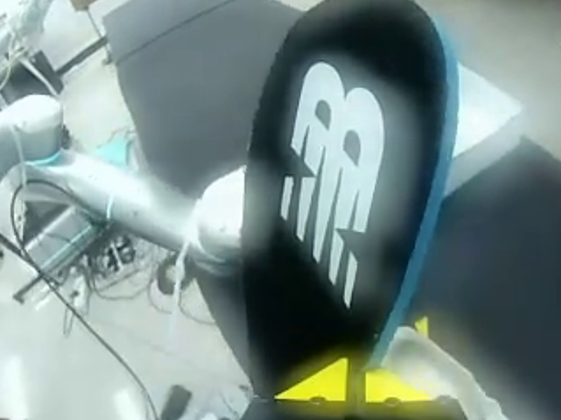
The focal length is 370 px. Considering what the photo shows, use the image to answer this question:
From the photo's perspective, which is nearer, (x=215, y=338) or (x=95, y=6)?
(x=215, y=338)

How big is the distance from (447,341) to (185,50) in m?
1.307

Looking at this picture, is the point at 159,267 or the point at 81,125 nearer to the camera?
the point at 159,267

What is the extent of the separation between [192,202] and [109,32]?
1.906 metres

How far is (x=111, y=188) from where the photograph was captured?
21.56 inches

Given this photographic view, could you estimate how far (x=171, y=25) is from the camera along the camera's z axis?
1.551 metres

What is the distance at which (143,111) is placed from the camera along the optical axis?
1111mm

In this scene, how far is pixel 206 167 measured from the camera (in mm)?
845

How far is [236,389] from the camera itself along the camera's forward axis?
1.188 m

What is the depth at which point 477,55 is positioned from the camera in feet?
6.778

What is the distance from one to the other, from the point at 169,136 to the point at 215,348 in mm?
849

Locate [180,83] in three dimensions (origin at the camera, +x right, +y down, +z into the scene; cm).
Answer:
(-34.1, -40.8, 114.2)

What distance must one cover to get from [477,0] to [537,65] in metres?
1.090

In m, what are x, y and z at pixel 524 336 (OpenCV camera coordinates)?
(0.351, 0.189, 0.436)

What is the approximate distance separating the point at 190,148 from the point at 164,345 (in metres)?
0.955

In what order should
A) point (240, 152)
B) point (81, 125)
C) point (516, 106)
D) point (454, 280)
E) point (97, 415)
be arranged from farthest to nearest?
point (81, 125) > point (97, 415) > point (240, 152) > point (516, 106) > point (454, 280)

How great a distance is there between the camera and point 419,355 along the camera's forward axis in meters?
0.411

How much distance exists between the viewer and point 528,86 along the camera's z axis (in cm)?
178.2

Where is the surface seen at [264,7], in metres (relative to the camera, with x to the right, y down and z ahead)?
(-0.100, -0.813, 1.352)

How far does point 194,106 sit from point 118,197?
0.550 metres

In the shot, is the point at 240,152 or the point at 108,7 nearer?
the point at 240,152

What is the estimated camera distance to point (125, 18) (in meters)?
1.958

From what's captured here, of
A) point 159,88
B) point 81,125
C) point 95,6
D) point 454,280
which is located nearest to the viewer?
point 454,280
